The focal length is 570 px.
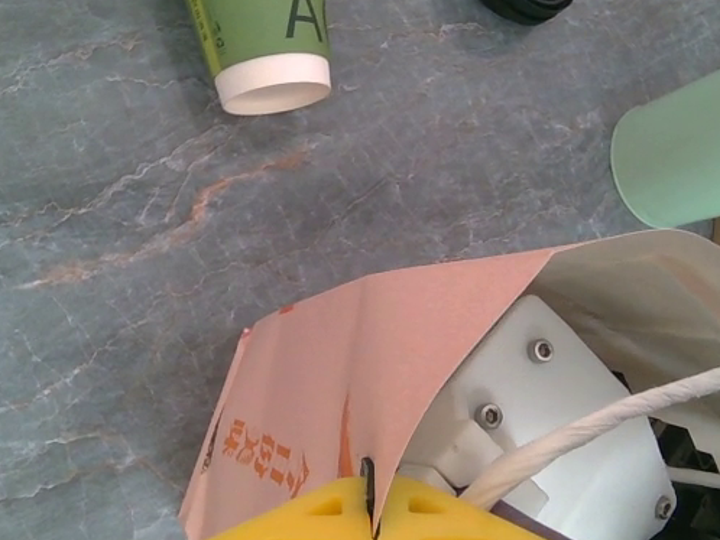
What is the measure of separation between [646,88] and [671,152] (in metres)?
0.11

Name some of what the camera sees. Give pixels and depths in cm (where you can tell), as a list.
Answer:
- grey veined table [58,311]: 28.9 cm
- open paper cup [260,22]: 28.5 cm
- white twisted cord handle [607,419]

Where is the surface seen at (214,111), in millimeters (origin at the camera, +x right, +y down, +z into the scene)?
(-85, -92, 336)

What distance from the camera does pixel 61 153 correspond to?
30.0 centimetres

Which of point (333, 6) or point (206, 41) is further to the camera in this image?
point (333, 6)

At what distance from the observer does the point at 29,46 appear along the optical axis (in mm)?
302

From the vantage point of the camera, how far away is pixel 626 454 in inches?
6.06

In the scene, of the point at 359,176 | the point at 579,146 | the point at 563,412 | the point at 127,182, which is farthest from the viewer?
the point at 579,146

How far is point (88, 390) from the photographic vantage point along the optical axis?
0.29 metres

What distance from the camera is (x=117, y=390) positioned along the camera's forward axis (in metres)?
0.29

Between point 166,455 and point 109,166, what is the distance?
0.518ft

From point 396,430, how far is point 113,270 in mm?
253

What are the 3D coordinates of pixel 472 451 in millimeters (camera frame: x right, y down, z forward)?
(25, 41, 126)

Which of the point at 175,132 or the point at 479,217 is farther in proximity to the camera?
the point at 479,217

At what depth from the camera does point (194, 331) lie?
31.4cm

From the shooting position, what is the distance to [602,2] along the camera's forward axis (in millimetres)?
480

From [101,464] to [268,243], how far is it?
14.8 cm

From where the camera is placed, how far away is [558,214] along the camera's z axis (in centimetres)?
43.0
